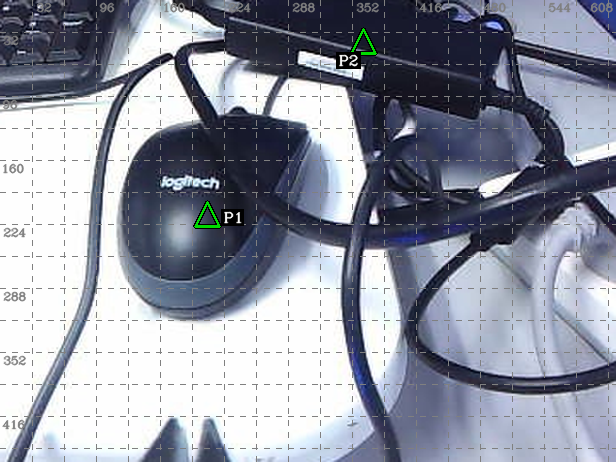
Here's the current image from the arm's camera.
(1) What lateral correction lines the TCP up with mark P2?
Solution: 2.0 in to the right
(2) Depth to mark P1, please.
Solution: ~9.6 in
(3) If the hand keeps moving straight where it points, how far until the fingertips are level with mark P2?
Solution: ~10.6 in
